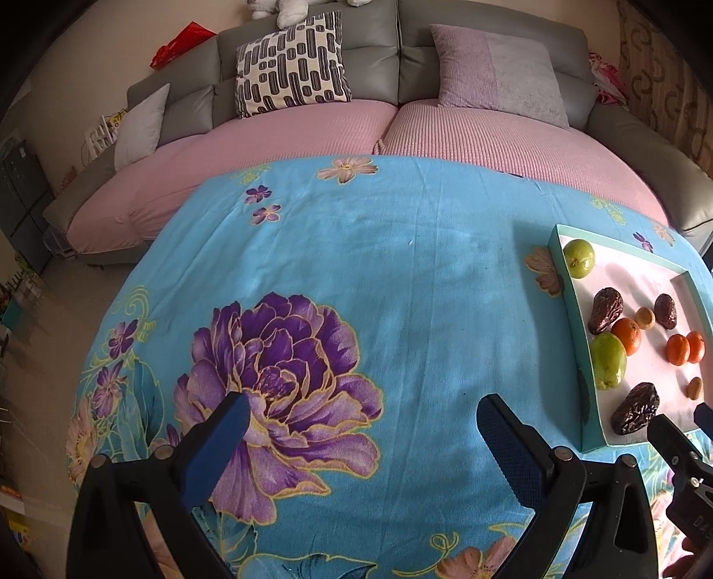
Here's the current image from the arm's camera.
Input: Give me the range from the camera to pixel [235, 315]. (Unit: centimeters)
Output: 23.3 centimeters
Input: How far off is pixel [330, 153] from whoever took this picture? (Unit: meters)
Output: 0.458 meters
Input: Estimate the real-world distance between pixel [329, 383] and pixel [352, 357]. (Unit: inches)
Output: 1.0 inches
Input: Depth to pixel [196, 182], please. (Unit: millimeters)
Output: 510 millimeters
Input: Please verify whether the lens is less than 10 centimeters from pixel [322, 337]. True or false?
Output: false
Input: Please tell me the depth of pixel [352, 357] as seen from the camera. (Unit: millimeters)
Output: 203 millimeters
